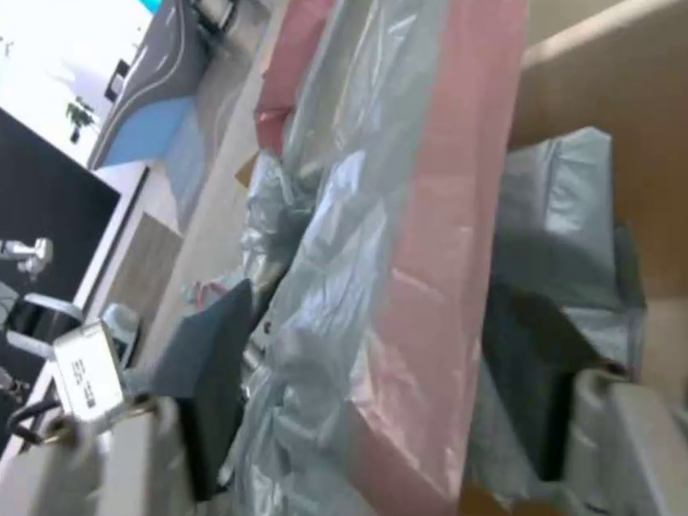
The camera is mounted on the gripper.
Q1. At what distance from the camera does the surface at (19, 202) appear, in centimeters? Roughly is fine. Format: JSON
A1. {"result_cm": 495}

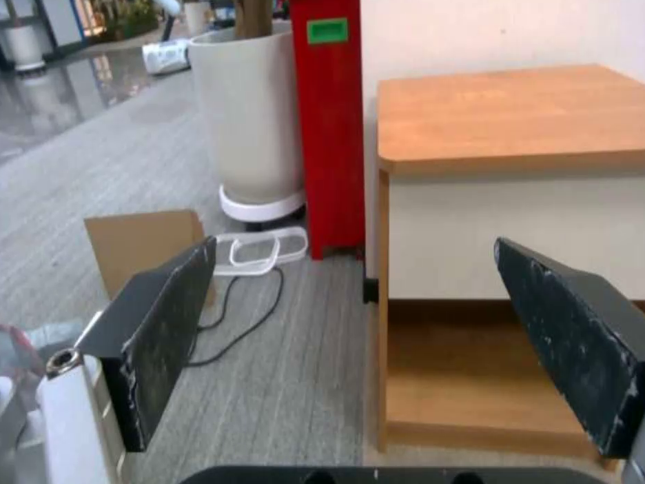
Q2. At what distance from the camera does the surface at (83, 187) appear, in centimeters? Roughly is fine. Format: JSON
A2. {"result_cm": 167}

